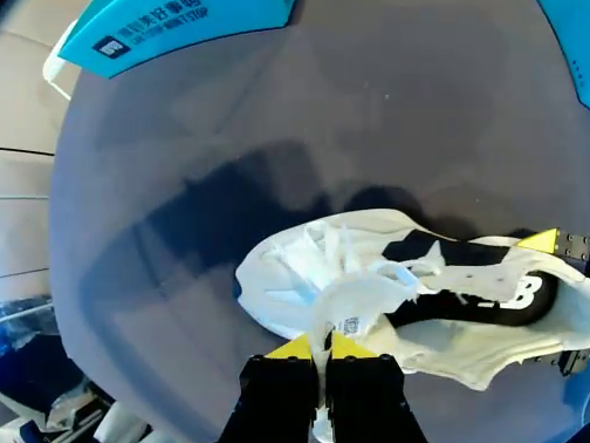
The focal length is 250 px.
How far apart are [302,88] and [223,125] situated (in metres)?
0.09

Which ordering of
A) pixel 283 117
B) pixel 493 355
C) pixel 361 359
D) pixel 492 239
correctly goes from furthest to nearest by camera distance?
pixel 283 117
pixel 492 239
pixel 493 355
pixel 361 359

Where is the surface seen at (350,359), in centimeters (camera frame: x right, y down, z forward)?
(2.1, 5.3, 8.4)

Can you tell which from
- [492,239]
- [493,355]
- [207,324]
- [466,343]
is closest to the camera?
[493,355]

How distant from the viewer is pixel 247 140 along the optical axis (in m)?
0.23

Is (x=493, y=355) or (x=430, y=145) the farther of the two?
(x=430, y=145)

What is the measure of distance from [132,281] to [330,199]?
0.28 metres

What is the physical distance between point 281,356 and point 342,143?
181 millimetres

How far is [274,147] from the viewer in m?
0.23

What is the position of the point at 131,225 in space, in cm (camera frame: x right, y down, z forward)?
(-21.9, 0.2, 27.9)

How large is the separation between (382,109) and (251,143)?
12.9 centimetres

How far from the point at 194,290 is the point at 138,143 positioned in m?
0.21

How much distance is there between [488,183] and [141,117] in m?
0.42

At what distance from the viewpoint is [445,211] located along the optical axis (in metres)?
0.19

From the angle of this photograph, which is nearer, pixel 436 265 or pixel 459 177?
pixel 436 265

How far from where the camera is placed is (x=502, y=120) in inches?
6.70

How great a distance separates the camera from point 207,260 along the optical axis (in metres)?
0.25

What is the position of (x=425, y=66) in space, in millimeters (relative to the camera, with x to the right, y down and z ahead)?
(126, -162, 190)

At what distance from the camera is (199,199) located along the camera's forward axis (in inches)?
9.80

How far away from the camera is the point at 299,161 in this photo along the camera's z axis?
22.2 centimetres

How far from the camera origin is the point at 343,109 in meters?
0.21

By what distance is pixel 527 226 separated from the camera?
0.17 metres
